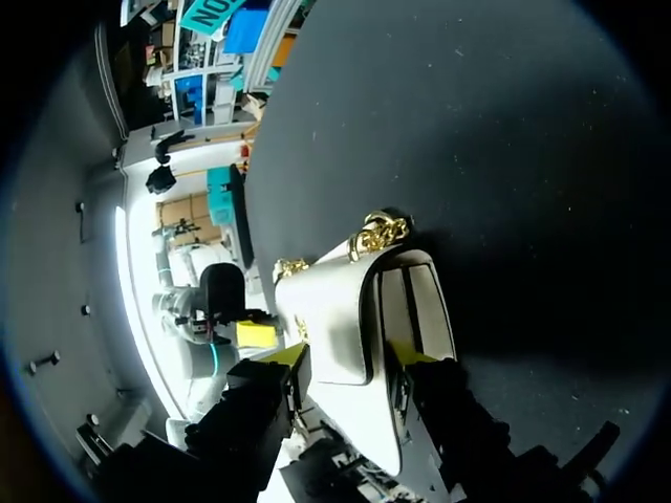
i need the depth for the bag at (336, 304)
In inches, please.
Its depth is about 4.1 in.
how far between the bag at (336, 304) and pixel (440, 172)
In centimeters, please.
Looks like 8.4 cm.
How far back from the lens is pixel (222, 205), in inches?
Maybe 47.6 in.
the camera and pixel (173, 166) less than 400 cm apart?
Yes
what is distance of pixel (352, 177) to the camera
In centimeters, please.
Close to 16.2 cm.
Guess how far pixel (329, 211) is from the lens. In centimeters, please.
Maybe 20.3 cm.
